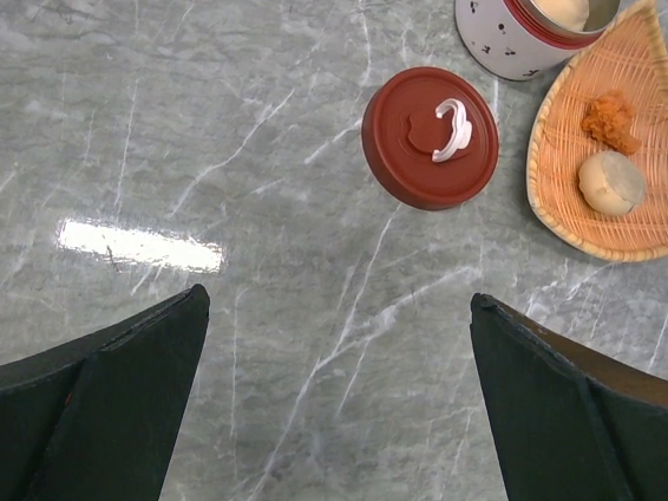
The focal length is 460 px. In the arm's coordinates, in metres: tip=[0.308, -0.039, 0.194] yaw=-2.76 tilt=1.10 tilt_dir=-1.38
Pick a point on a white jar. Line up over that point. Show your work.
White jar: pixel (508, 36)
Going straight down, the gripper lands at: (257, 316)
Gap right in the picture ≈ 0.177 m
Gap up in the picture ≈ 0.222 m
Picture right, in the arm's axes = (cos(yaw), sin(yaw)) = (cos(-2.76), sin(-2.76)) = (-0.928, -0.372)
Picture up, in the arm's axes = (-sin(yaw), cos(yaw)) = (0.372, -0.928)
Move = gap right · picture right + gap up · picture up = 0.177 · (-0.928, -0.372) + 0.222 · (0.372, -0.928) = (-0.082, -0.272) m
New position = tip + move = (0.308, -0.039) + (-0.082, -0.272) = (0.226, -0.311) m
Length of the move = √((-0.082)² + (-0.272)²) = 0.284 m
Lined up before moving (within 0.02 m)? 0.284 ≥ 0.02, so no
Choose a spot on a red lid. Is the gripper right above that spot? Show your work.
Red lid: pixel (403, 130)
Going straight down, the gripper lands at: (257, 316)
Gap right in the picture ≈ 0.102 m
Gap up in the picture ≈ 0.144 m
Picture right, in the arm's axes = (cos(yaw), sin(yaw)) = (cos(-2.76), sin(-2.76)) = (-0.928, -0.372)
Picture up, in the arm's axes = (-sin(yaw), cos(yaw)) = (0.372, -0.928)
Move = gap right · picture right + gap up · picture up = 0.102 · (-0.928, -0.372) + 0.144 · (0.372, -0.928) = (-0.041, -0.172) m
New position = tip + move = (0.308, -0.039) + (-0.041, -0.172) = (0.267, -0.211) m
Length of the move = √((-0.041)² + (-0.172)²) = 0.177 m
Lined up (within 0.02 m)? 0.177 ≥ 0.02, so no
